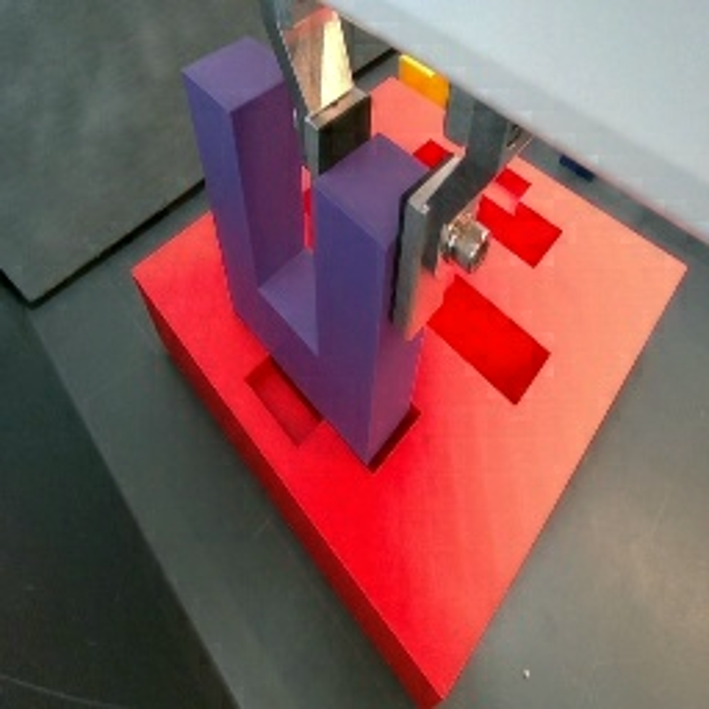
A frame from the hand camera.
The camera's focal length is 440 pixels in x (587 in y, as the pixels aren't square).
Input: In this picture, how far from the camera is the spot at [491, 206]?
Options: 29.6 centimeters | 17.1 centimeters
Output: 29.6 centimeters
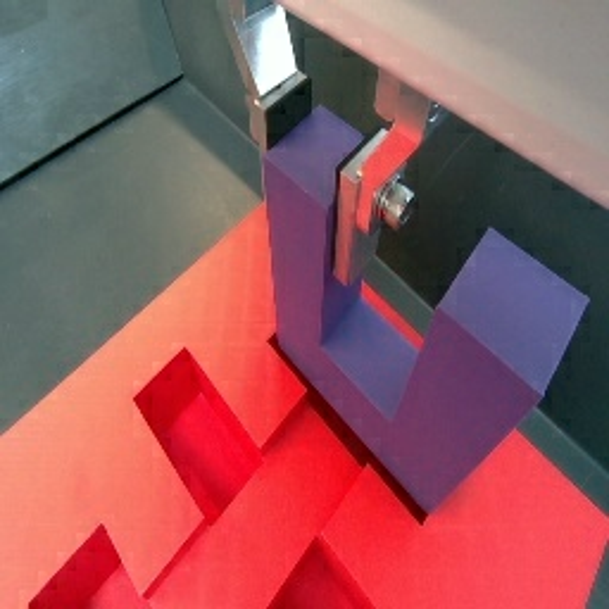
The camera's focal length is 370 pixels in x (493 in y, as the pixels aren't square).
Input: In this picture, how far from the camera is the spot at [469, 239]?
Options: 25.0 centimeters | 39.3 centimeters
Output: 25.0 centimeters
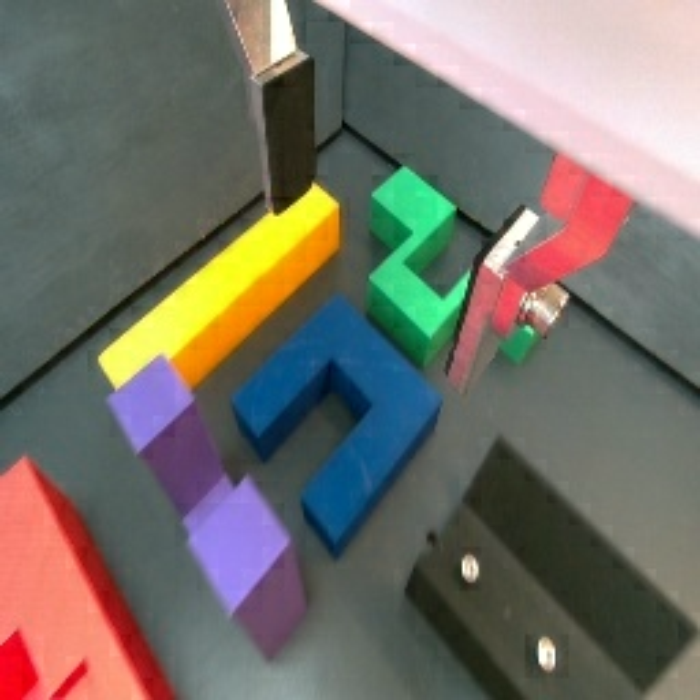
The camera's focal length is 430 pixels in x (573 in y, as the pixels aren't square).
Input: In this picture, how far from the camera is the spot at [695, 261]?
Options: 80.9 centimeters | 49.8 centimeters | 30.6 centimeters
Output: 30.6 centimeters
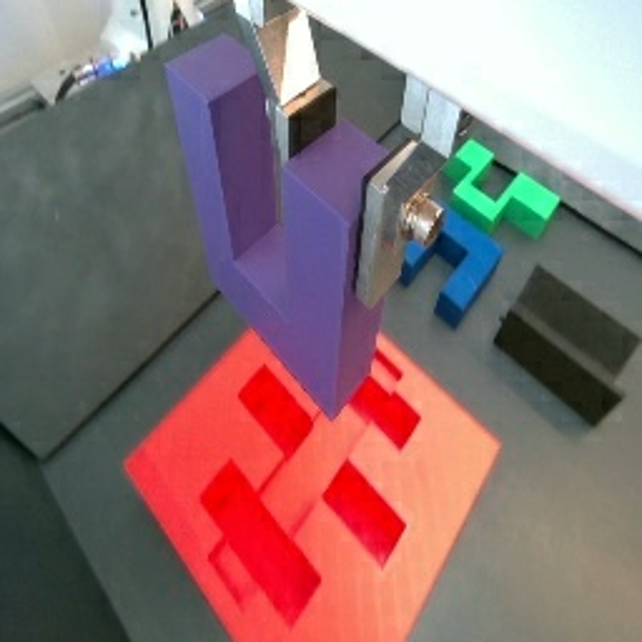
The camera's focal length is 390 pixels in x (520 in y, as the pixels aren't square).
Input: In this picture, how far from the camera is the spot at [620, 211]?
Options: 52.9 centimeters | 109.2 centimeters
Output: 52.9 centimeters
